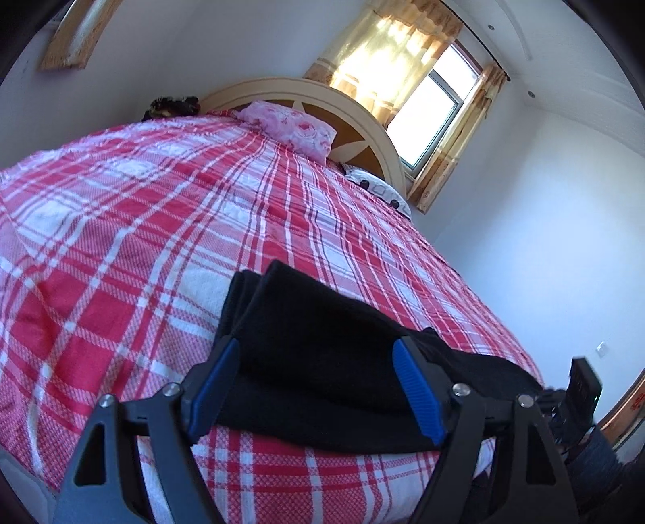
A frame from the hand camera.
What depth does the camera see the spot at pixel [334, 343] at, in inches?
About 6.3 in.

Please estimate how far the red-and-white plaid blanket at [161, 225] lies from the pink floral pillow at [294, 129]. Give it in inches.
About 48.1 in.

Depth of the pink floral pillow at [294, 129] from the viewer, in inches?
About 46.1 in.

Which is closer to where the photo was taken from, the spot at pixel [122, 221] or the cream arched headboard at [322, 96]?
The spot at pixel [122, 221].

